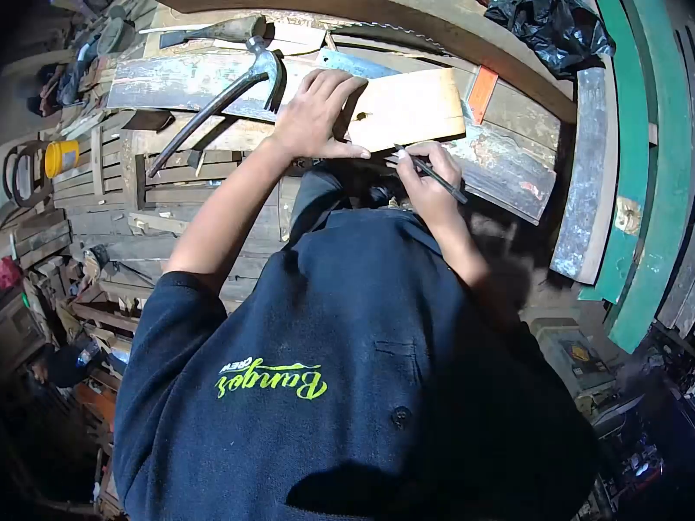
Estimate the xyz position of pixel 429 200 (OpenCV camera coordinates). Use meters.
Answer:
(0.106, -0.079, 0.328)

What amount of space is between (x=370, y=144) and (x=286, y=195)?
101.0 cm

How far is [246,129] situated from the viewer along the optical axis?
1.359 ft

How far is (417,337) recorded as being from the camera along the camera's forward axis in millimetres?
199

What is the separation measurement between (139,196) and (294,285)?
1441mm

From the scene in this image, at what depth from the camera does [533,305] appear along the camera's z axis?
1421 mm

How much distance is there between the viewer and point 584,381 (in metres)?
0.947

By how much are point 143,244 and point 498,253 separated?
7.164 ft

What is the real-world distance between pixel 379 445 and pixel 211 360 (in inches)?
5.48

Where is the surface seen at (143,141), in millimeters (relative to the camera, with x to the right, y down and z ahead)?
(-436, -254, 401)

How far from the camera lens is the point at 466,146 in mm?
372

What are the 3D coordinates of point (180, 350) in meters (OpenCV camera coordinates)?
(-0.150, 0.078, 0.194)

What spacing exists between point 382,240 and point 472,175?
0.704 feet

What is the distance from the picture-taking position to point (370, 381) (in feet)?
0.531

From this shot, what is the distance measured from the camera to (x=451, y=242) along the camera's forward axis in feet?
1.152

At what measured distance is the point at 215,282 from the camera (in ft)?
0.967

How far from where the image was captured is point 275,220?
1.351 metres

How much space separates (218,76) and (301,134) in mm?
197
